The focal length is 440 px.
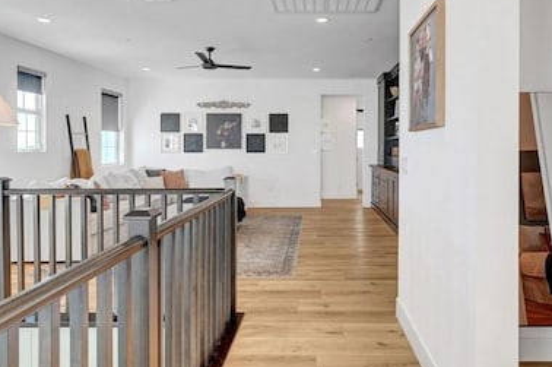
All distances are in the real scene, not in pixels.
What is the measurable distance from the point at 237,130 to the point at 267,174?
1.10m

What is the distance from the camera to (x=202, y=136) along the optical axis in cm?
907

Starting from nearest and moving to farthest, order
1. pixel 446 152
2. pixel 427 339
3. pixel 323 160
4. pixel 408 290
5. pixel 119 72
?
1. pixel 446 152
2. pixel 427 339
3. pixel 408 290
4. pixel 119 72
5. pixel 323 160

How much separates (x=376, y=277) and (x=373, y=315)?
0.94 metres

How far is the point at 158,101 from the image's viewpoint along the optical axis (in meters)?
9.10

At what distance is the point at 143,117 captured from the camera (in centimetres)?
916

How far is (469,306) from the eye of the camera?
1.69m

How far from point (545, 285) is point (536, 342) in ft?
0.98

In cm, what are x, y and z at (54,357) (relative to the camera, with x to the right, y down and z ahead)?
(-53, 41, 114)

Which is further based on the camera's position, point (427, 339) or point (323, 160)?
point (323, 160)

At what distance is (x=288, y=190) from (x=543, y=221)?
6.75 metres

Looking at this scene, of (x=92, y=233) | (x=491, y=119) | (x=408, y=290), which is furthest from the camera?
(x=92, y=233)

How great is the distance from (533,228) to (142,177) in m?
6.01

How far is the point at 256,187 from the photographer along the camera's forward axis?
8997 mm

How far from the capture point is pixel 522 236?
2.28 meters

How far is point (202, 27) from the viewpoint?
4.98 metres

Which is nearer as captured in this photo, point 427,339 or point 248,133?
point 427,339

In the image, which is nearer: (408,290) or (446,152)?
(446,152)

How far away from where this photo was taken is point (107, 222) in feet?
17.6

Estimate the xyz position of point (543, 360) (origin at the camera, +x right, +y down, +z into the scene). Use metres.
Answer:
(1.45, 0.95, 2.31)

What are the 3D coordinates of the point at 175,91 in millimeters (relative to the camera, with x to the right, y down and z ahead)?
(-2028, -1919, 9044)

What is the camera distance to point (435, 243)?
2206 mm

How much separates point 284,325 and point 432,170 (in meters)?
1.56
